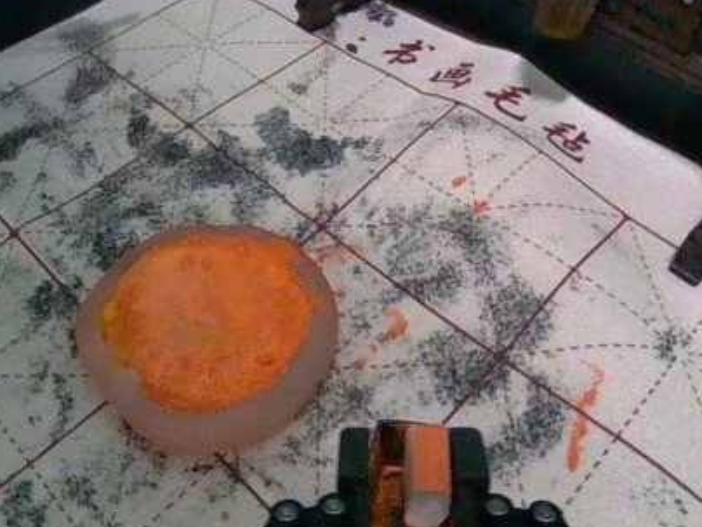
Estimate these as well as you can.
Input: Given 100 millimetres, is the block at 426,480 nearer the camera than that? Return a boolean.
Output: False
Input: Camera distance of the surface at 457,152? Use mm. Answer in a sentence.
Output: Looking through the camera, the surface at 457,152 is about 322 millimetres away.
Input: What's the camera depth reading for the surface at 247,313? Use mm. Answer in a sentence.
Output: The surface at 247,313 sits 266 millimetres from the camera.
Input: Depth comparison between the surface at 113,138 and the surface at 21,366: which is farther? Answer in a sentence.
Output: Between the surface at 113,138 and the surface at 21,366, the greater distance from the camera belongs to the surface at 113,138.
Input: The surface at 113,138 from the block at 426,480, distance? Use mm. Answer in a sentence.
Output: A straight line from the surface at 113,138 to the block at 426,480 would be 271 millimetres long.
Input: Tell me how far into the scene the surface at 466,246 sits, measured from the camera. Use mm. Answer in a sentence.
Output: In this image, the depth of the surface at 466,246 is roughly 294 millimetres.
